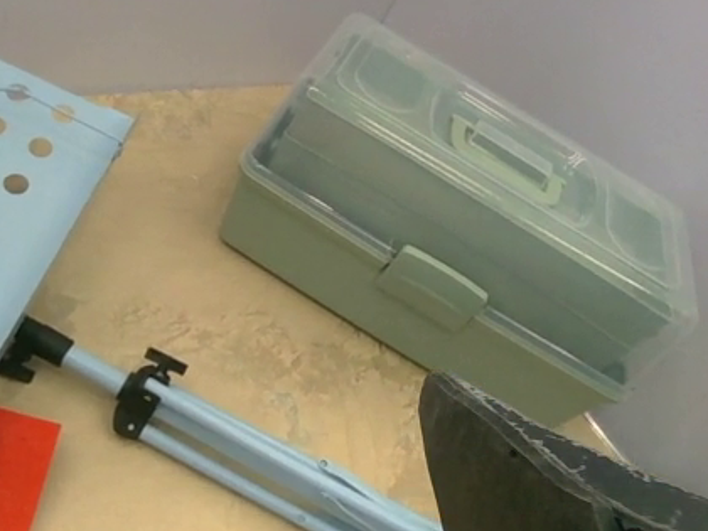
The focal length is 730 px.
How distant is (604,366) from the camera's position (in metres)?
0.72

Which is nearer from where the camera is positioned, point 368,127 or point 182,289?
point 368,127

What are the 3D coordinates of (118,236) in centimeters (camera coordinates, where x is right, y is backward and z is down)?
(-23.0, -68.6, -2.8)

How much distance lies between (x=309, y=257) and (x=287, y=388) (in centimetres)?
12.9

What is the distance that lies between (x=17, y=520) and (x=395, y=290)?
38.0 centimetres

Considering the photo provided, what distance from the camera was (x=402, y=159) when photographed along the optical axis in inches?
25.32

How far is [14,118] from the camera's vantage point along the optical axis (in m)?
0.58

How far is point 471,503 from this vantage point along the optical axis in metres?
0.12

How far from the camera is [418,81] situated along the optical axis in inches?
28.07

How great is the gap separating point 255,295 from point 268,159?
0.458 feet

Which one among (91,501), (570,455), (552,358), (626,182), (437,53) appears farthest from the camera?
(437,53)

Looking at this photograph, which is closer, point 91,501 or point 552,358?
point 91,501

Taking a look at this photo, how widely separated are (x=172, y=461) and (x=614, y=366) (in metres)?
0.41

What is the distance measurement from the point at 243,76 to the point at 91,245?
37.4 cm

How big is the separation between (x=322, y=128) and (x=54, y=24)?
0.31m

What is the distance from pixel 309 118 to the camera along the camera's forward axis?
25.22 inches

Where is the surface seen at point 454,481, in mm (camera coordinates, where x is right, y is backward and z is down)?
(17, -130, 37)

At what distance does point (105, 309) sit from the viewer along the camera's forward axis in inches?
24.57

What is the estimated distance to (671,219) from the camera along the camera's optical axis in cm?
76.3

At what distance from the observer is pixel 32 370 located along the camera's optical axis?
55.3cm

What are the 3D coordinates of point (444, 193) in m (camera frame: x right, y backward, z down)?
(0.075, -0.651, -0.063)

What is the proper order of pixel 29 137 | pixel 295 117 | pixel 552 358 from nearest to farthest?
pixel 29 137, pixel 295 117, pixel 552 358
